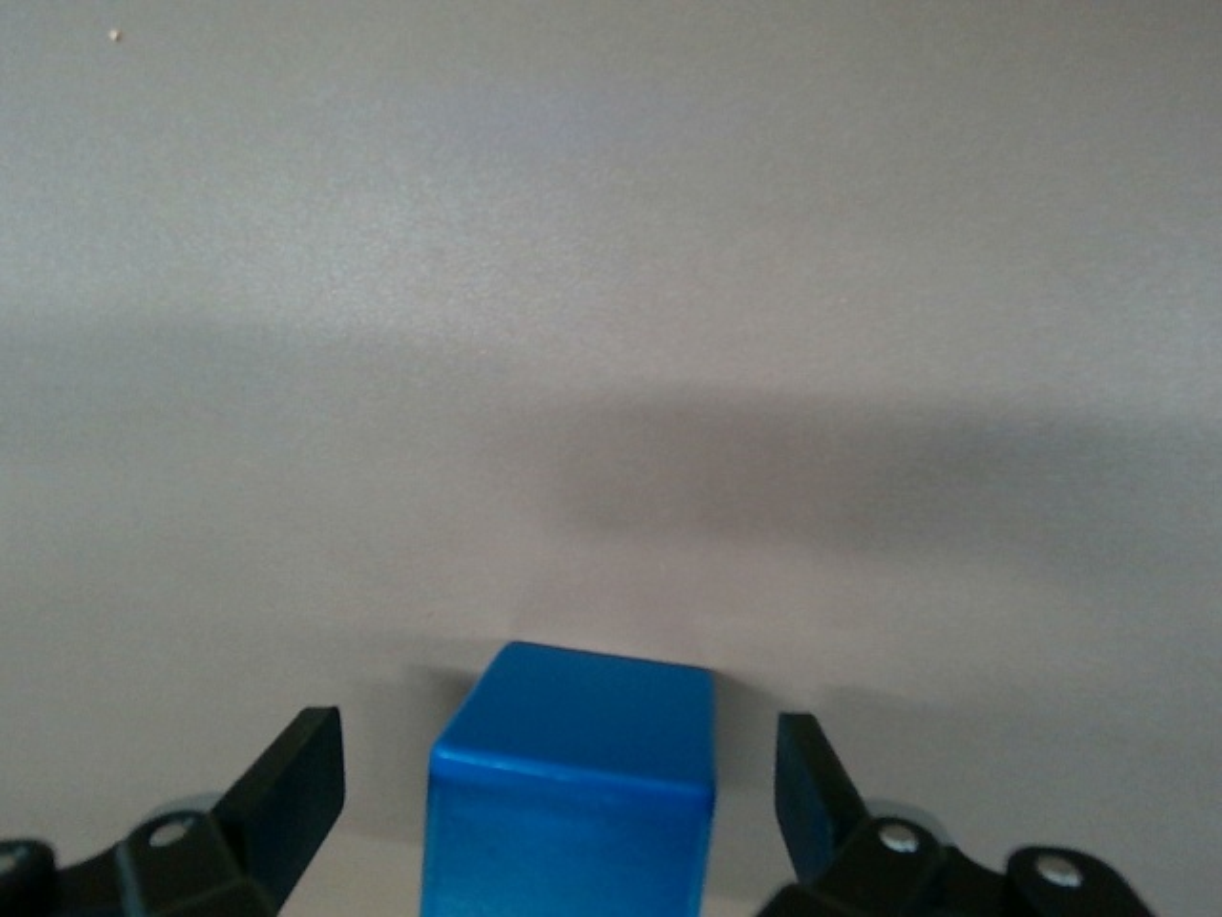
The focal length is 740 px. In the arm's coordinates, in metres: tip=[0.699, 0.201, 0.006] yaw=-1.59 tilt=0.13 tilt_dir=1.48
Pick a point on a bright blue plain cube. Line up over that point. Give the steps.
Bright blue plain cube: at (571, 782)
Spot straight below the gripper: (567, 730)
Error right in the image: about 0.008 m
Error up in the image: about 0.009 m (measured parallel to the ground, though from here the point appears below the landing spot)
Image right, in the arm's axes = (cos(yaw), sin(yaw)) = (cos(-1.59), sin(-1.59)) = (-0.019, -1.000)
Image up, in the arm's axes = (-sin(yaw), cos(yaw)) = (1.000, -0.019)
Move = error right * image right + error up * image up = 0.008 * (-0.019, -1.000) + 0.009 * (1.000, -0.019) = (0.009, -0.008) m
New position = tip + move = (0.699, 0.201) + (0.009, -0.008) = (0.708, 0.193) m
Length of the move = sqrt(0.009^2 + (-0.008)^2) = 0.012 m
Already lined up (within 0.02 m)? 0.012 < 0.02, so yes
